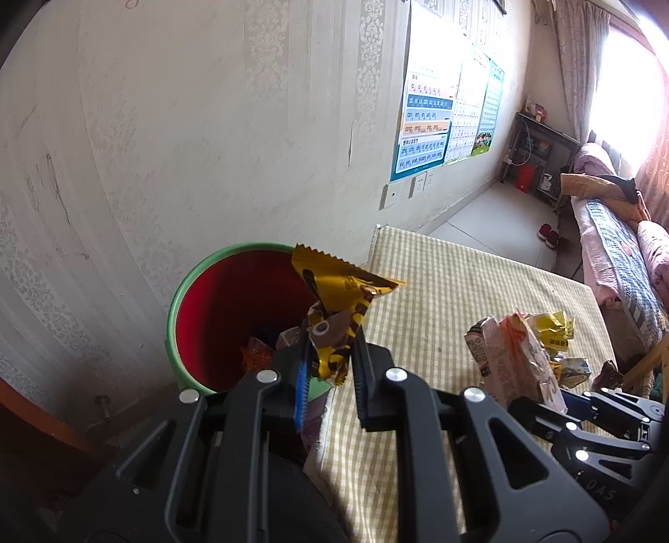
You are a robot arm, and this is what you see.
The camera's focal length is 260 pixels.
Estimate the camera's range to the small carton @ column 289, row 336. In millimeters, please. 399 mm
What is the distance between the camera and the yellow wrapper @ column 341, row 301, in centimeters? 10.5 cm
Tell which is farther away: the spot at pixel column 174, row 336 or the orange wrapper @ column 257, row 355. the orange wrapper @ column 257, row 355
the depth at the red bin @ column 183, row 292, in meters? 0.302 m
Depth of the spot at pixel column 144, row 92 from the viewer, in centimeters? 22.3 cm
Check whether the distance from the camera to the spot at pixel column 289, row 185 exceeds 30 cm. yes
